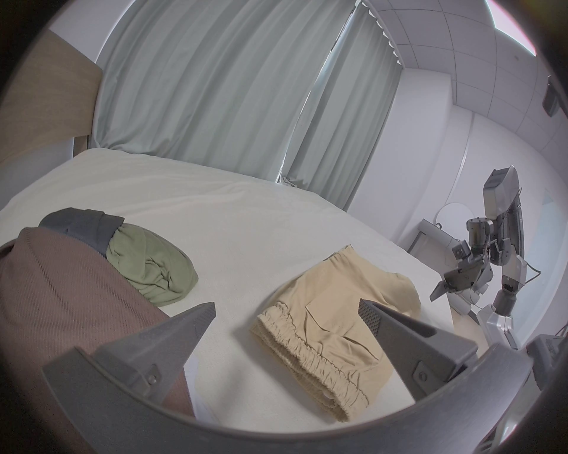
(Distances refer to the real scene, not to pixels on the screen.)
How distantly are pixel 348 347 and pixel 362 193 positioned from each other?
2.262 m

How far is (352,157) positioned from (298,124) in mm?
922

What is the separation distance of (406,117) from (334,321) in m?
2.671

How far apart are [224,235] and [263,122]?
3.505 ft

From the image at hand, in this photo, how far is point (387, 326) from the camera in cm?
6.1

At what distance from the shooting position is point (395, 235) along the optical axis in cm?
179.4

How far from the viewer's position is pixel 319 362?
11.7cm

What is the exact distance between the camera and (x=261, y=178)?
4.239 ft

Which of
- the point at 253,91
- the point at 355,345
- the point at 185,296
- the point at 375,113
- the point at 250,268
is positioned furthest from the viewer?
the point at 375,113

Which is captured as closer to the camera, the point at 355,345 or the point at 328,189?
the point at 355,345

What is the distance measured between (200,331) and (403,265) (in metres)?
0.833

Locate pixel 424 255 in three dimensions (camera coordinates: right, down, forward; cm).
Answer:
(221.9, 45.4, 187.4)

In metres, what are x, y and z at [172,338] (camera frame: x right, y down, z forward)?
(-0.048, 0.048, 0.047)

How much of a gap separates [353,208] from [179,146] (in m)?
2.186

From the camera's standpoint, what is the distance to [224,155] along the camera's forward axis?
101.7cm

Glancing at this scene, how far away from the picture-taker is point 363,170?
78.10 inches

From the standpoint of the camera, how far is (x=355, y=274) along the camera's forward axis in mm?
322

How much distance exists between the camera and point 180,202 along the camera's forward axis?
0.359 m

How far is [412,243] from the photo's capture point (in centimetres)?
193.2

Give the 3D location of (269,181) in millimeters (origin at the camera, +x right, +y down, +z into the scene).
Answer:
(-126, -383, 1265)

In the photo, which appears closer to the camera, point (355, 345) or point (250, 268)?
point (355, 345)

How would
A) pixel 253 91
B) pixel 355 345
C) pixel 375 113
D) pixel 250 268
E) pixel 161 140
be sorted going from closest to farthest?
pixel 355 345, pixel 250 268, pixel 161 140, pixel 253 91, pixel 375 113
